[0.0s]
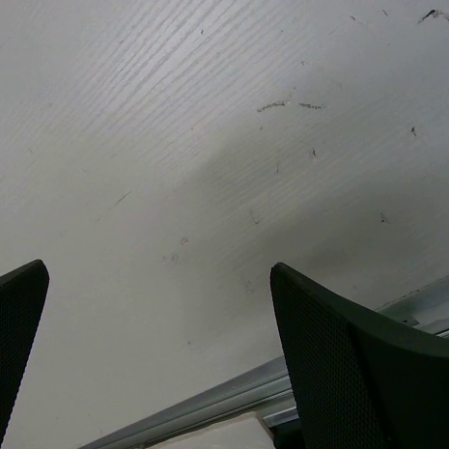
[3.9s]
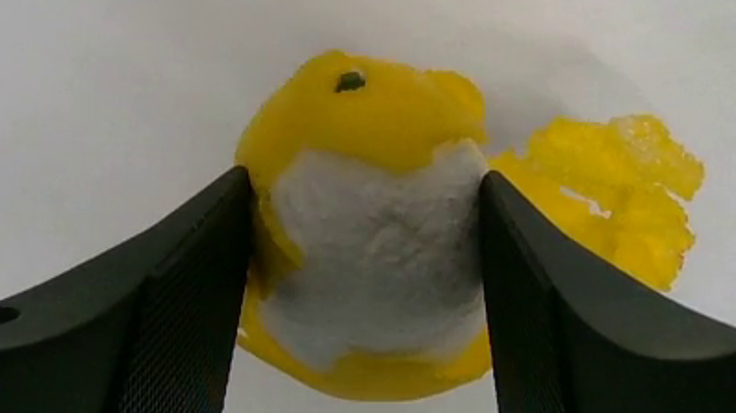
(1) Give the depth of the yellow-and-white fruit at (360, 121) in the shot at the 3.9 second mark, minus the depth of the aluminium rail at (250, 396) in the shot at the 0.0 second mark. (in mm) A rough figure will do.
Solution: -154
